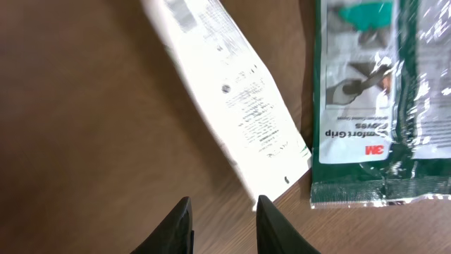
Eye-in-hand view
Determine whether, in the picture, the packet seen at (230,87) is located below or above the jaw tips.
above
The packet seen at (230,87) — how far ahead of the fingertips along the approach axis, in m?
0.102 metres
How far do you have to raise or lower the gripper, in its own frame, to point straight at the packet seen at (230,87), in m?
up by 0.022 metres
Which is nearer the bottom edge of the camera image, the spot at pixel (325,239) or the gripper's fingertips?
the spot at pixel (325,239)
